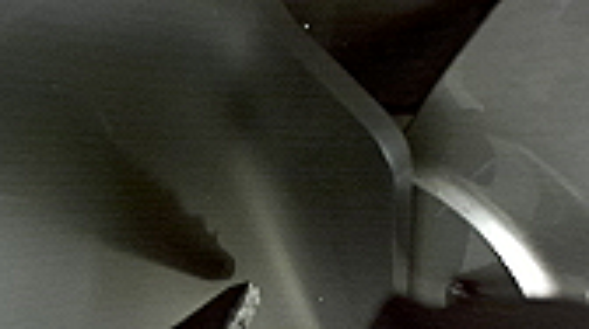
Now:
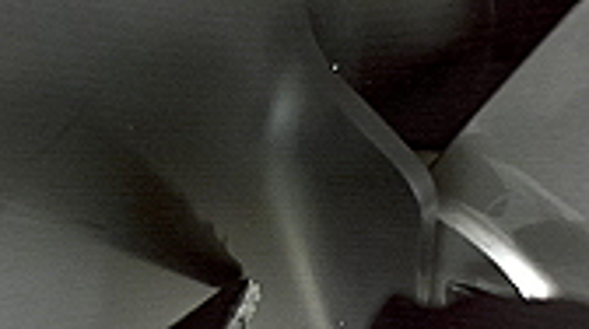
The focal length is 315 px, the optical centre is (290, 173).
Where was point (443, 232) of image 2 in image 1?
[419, 199]
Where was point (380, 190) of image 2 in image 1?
[349, 156]
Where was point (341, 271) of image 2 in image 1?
[315, 248]
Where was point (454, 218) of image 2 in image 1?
[431, 183]
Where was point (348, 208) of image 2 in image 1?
[317, 178]
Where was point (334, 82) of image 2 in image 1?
[295, 34]
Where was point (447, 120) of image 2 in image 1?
[427, 82]
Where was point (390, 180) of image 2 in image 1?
[360, 143]
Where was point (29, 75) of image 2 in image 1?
out of view
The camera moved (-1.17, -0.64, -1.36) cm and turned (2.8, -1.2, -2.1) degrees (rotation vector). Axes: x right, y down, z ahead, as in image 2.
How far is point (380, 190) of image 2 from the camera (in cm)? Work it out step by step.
Same point in image 1: (349, 156)
Lens distortion: small
Without the rotation = (349, 156) rotated by (-2.8, 1.2, 2.1) degrees = (356, 174)
Disparity in x = 356 - 380 = -24 px
Pixels from centre = 356 - 290 = 66 px
Depth = (focal length * move right - pixels from centre * move ahead) / disparity = (315 * (-1.17) - 66 * (-1.36)) / (-24) = (-368.55 - (-89.76)) / (-24) = -278.79 / (-24) = 11.6 cm
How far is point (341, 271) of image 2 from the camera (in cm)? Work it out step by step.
Same point in image 1: (315, 248)
Lens distortion: small
Without the rotation = (315, 248) rotated by (-2.8, 1.2, 2.1) degrees = (319, 266)
Disparity in x = 319 - 341 = -22 px
Pixels from centre = 319 - 290 = 29 px
Depth = (focal length * move right - pixels from centre * move ahead) / disparity = (315 * (-1.17) - 29 * (-1.36)) / (-22) = (-368.55 - (-39.44)) / (-22) = -329.11 / (-22) = 15.0 cm
